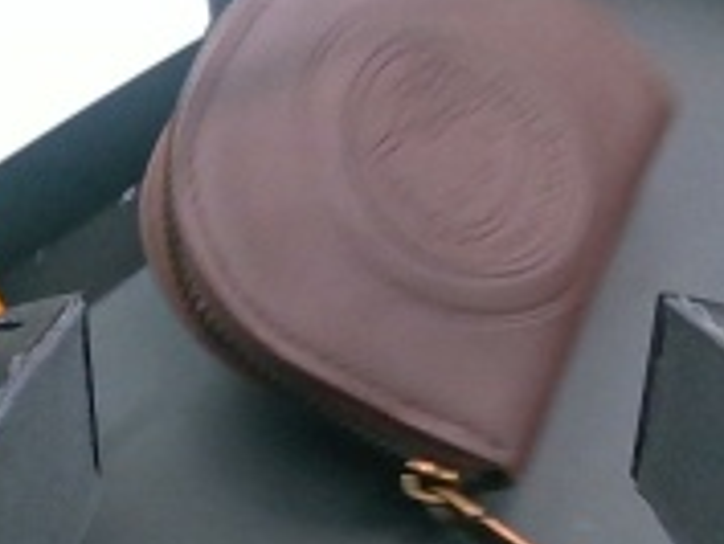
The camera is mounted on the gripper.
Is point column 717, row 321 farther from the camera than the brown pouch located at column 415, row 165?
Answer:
no
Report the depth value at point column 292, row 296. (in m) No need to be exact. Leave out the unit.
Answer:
0.14
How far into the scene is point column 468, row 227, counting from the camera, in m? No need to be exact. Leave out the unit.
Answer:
0.16
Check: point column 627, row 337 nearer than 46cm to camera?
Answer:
yes
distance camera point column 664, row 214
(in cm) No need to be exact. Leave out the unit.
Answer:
21
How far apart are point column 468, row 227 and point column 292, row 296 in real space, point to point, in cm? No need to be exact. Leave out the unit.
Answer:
4
